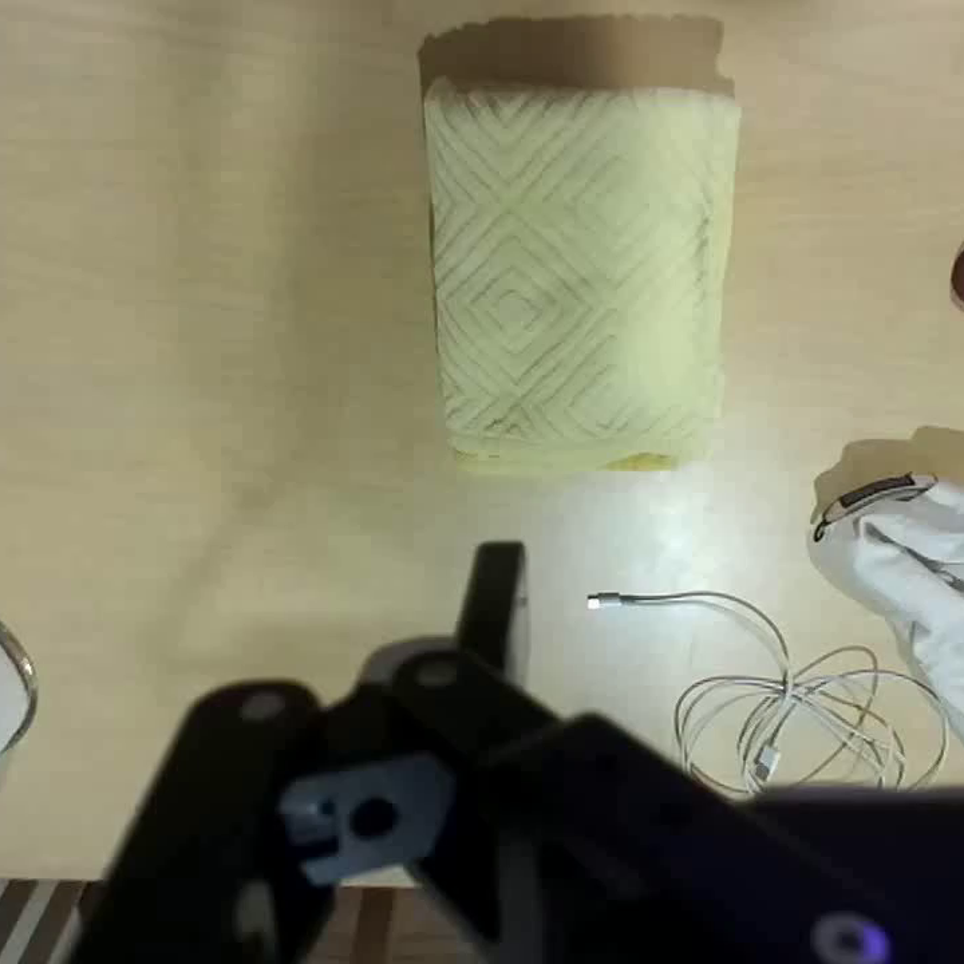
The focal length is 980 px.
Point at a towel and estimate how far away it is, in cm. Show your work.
Pixel: (580, 176)
Opposite edges: (566, 471), (582, 89)
Size in pixels = √((582 − 566)² + (471 − 89)²) = 382 px
True size ≈ 21.4 cm
Distance from the camera = focal length × true size / size in pixels = 980 × 21.4 / 382 = 54.9 cm
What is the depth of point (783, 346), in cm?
58.6
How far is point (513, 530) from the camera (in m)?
0.635
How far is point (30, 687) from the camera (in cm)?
67.5
